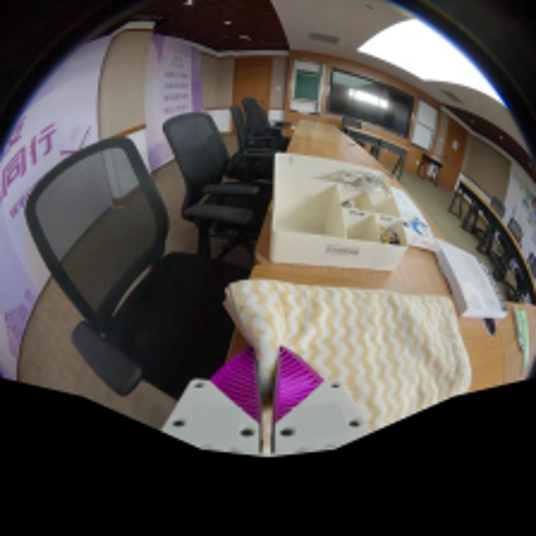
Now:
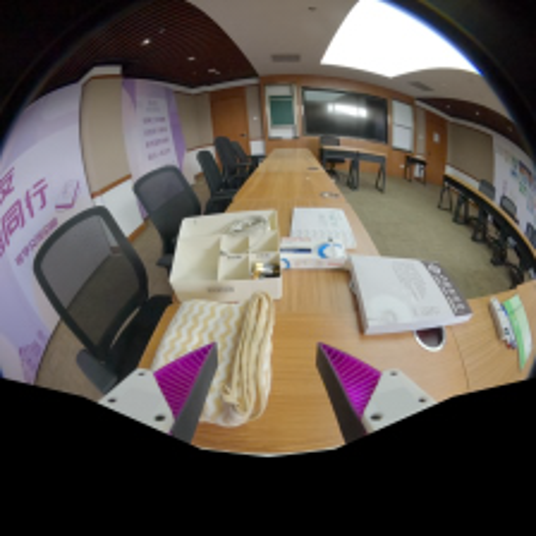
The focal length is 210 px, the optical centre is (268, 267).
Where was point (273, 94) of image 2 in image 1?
[302, 69]
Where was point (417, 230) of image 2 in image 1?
hidden
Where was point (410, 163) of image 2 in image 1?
[425, 162]
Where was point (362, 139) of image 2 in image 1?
[380, 128]
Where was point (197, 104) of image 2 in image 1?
[220, 67]
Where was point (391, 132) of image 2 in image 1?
[412, 129]
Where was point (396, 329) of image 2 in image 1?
[476, 314]
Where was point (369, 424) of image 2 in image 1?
on the gripper
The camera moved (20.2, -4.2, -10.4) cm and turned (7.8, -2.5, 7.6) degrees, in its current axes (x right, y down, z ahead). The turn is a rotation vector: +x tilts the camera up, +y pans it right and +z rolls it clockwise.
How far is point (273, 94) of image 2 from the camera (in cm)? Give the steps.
Same point in image 1: (302, 69)
Lens distortion: too large to triangulate
Estimated depth ≈ 371.7 cm
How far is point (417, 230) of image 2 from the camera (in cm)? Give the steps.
Same point in image 1: hidden, so can't triangulate
Estimated depth ≈ 213.7 cm
